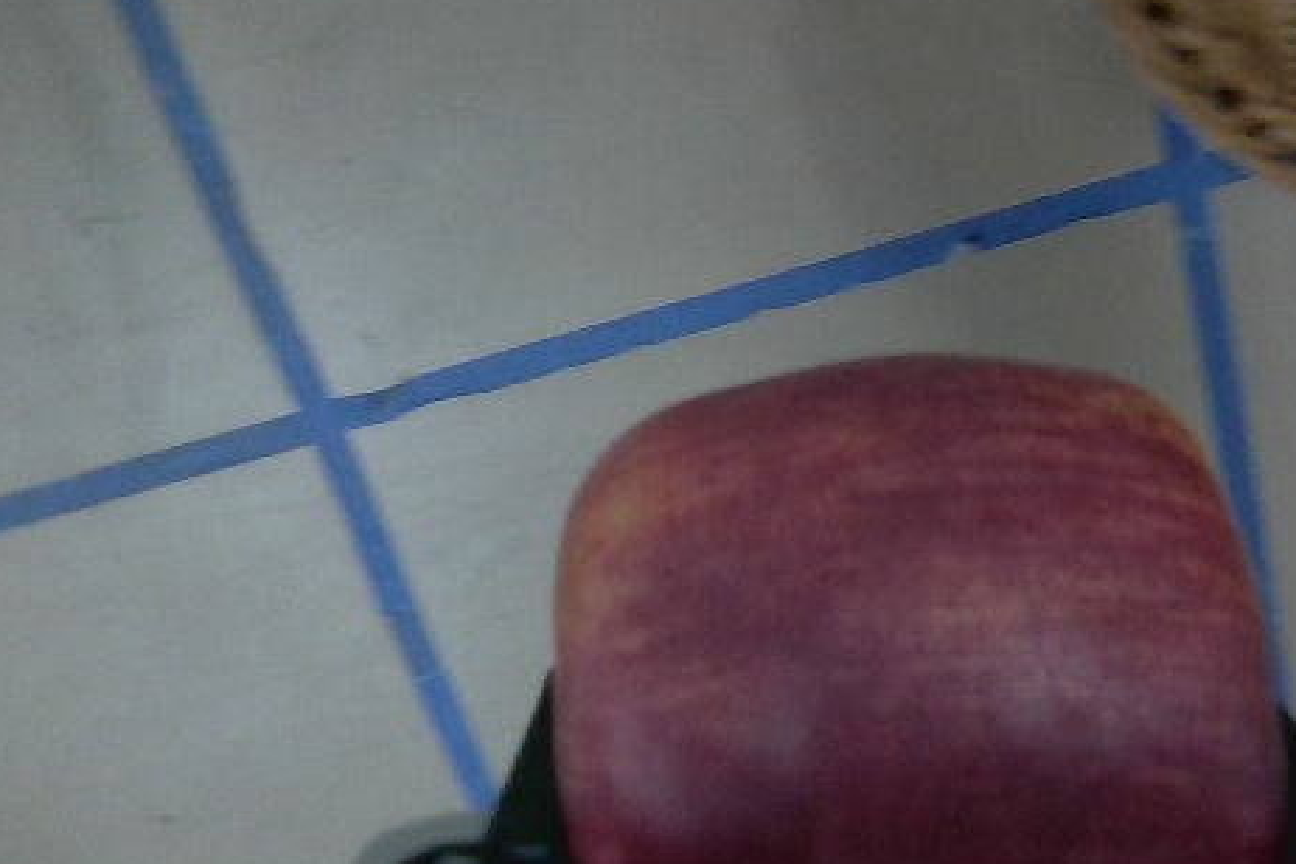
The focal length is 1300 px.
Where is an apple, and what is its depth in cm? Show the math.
Position in the image: (915, 655)
Opposite edges: (559, 639), (1263, 639)
Span in pixels = 1263 - 559 = 704 px
Physical span ~ 7.4 cm
Depth = focal length * physical span / span in pixels = 1300 * 7.4 / 704 = 13.7 cm
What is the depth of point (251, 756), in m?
0.382
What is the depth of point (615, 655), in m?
0.133
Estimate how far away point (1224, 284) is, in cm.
34.5
